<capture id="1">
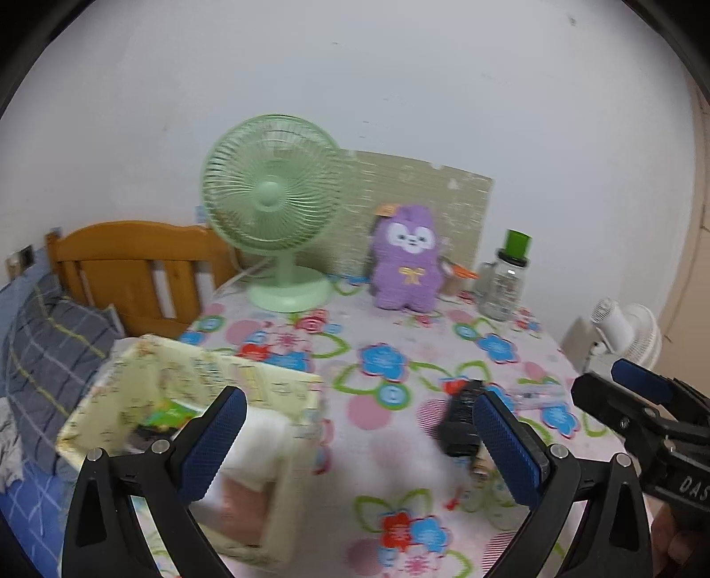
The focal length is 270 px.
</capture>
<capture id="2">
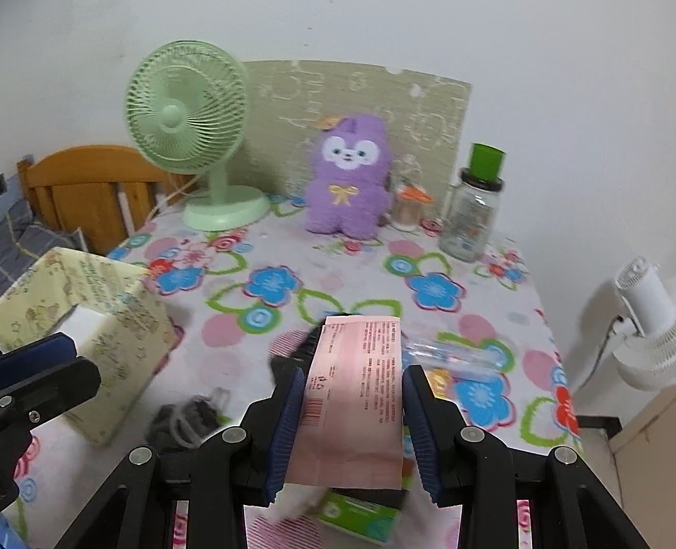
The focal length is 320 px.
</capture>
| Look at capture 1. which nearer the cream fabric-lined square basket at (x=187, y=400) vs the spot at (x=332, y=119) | cream fabric-lined square basket at (x=187, y=400) |
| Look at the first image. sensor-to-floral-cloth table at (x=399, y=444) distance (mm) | 268 |
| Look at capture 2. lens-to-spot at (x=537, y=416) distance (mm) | 262 |
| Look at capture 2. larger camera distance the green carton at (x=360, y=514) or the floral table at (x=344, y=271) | floral table |
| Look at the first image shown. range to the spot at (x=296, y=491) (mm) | 138 |
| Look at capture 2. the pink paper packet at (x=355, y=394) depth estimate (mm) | 114 |
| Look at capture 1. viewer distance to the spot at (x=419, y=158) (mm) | 502 |
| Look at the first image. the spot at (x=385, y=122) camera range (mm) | 464 |
